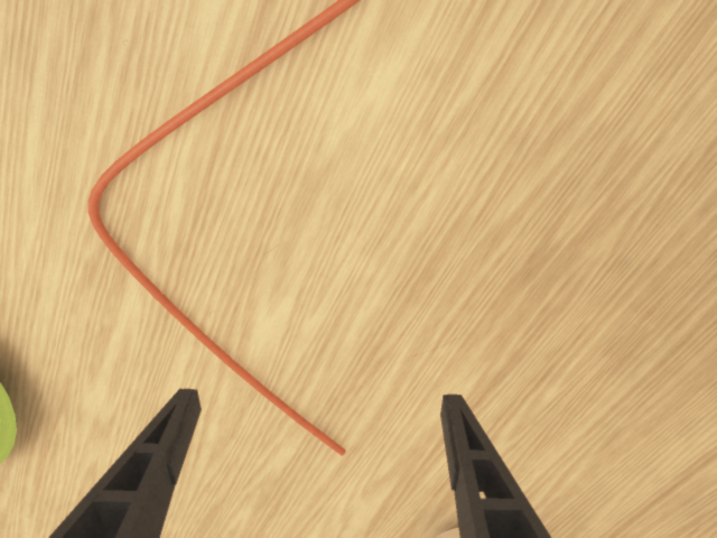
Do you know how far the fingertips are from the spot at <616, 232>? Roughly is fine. 176 millimetres
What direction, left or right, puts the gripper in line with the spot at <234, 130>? Left
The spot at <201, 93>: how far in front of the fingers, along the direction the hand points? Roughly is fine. 126 millimetres
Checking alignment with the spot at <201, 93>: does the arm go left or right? Left
